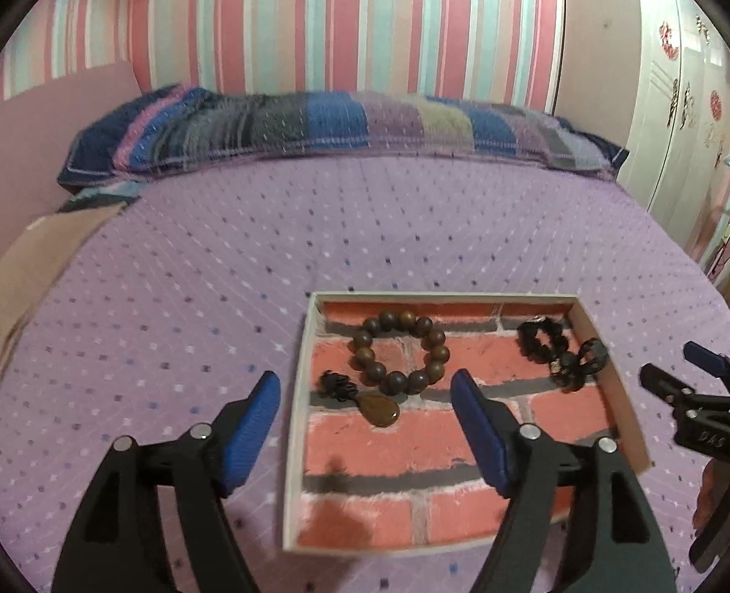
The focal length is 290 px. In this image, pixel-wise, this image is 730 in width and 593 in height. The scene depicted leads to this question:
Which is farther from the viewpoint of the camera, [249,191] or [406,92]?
[406,92]

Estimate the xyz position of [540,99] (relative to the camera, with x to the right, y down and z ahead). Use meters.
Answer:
(0.996, -1.110, 1.155)

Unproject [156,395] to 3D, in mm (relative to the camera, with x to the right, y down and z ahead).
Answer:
(-216, 103, 234)

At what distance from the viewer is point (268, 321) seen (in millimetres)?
319

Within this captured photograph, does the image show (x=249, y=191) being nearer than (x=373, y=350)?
No

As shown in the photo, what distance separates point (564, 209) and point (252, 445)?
0.787 m

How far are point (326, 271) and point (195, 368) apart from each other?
203mm

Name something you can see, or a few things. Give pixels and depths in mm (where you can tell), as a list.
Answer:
- purple bedspread (173,268): 379 mm
- stiff wooden bead bracelet (401,351)

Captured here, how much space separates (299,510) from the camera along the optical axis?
0.177 metres

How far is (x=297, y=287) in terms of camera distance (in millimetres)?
360

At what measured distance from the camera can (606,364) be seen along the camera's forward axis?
24.6 centimetres

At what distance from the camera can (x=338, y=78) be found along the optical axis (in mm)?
1099

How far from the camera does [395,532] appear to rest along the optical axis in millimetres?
168

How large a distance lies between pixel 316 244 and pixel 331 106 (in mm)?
578

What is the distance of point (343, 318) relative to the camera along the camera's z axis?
12.45 inches

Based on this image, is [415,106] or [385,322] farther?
[415,106]

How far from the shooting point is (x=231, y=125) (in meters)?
0.695

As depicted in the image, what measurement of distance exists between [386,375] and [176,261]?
0.365 metres
